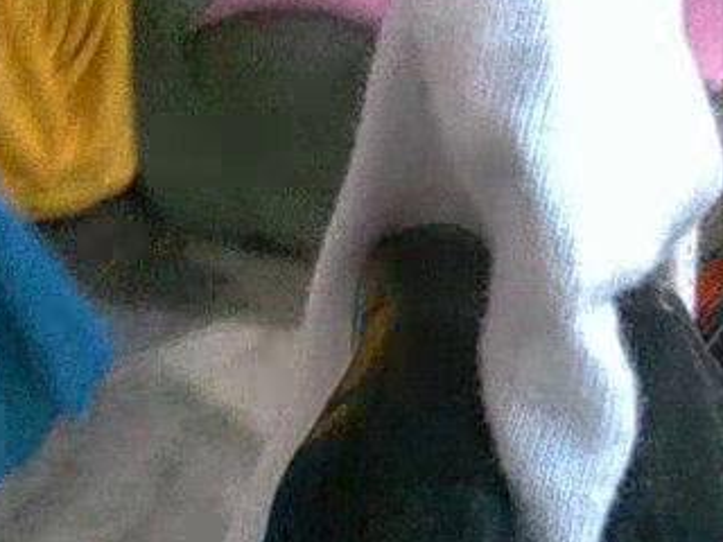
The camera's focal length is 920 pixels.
### Camera distance of the white cloth at [554, 109]?
5.9 centimeters

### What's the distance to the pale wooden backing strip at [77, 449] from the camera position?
No pale wooden backing strip visible

### What's the depth of point [629, 497] in this frame?
5.8 centimeters

